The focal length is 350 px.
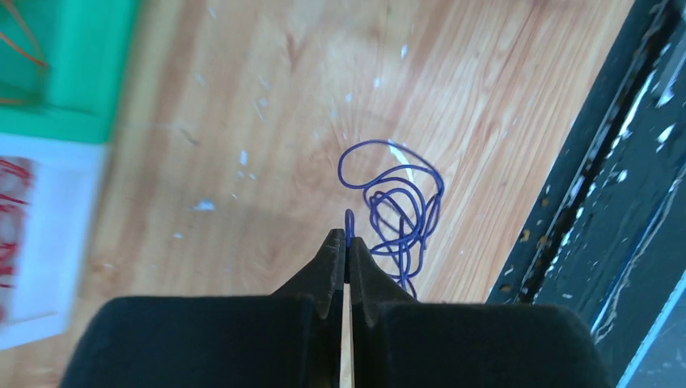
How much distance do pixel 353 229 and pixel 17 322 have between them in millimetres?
199

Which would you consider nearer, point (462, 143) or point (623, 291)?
point (462, 143)

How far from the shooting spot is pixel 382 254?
0.26 metres

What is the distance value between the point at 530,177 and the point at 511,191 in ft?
0.06

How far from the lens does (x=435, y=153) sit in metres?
0.25

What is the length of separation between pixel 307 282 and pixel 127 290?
0.697ft

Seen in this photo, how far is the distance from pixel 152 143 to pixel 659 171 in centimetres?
37.2

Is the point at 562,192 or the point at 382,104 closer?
the point at 382,104

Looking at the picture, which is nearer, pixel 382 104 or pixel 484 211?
pixel 382 104

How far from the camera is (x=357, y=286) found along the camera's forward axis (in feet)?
0.29

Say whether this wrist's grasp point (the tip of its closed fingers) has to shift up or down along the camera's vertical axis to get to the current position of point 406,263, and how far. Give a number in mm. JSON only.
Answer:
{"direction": "down", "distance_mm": 31}

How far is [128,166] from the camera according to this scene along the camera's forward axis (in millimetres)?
222

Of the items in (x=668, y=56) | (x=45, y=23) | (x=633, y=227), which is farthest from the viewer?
(x=633, y=227)

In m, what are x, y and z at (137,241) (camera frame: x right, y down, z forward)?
(-0.143, 0.030, 0.234)

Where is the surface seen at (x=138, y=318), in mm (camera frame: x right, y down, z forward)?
(-20, 12, 33)

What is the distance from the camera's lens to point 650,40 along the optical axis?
249 mm

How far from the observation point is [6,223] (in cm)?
21.1

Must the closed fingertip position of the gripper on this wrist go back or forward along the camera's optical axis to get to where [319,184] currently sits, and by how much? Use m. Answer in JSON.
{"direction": "forward", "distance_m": 0.091}

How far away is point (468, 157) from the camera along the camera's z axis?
9.81 inches

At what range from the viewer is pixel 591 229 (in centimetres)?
27.7

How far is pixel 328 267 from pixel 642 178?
11.50 inches

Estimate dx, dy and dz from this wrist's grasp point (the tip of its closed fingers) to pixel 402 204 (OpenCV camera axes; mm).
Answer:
(39, -13, 102)

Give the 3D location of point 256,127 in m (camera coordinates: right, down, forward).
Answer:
(-0.060, -0.046, 0.227)

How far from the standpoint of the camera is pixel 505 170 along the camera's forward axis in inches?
10.05

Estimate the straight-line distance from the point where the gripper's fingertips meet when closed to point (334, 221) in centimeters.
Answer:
10.0

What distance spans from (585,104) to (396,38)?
0.492 feet

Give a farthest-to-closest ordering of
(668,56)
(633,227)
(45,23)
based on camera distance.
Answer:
1. (633,227)
2. (668,56)
3. (45,23)
